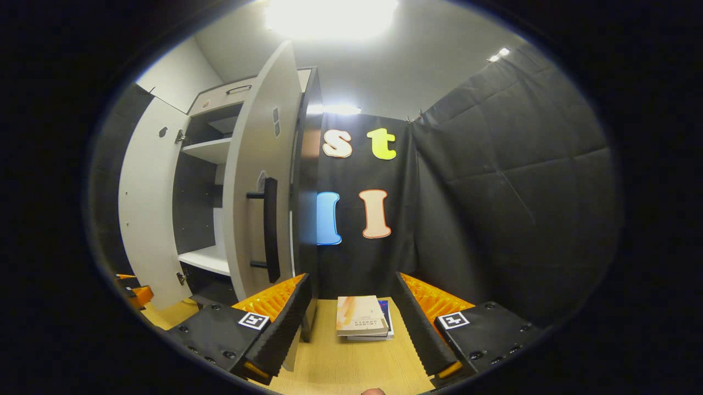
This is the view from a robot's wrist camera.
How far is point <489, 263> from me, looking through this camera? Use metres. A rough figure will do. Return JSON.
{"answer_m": 0.51}
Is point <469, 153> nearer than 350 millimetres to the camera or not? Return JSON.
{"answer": false}
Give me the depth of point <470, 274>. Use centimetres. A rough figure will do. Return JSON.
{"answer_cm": 60}
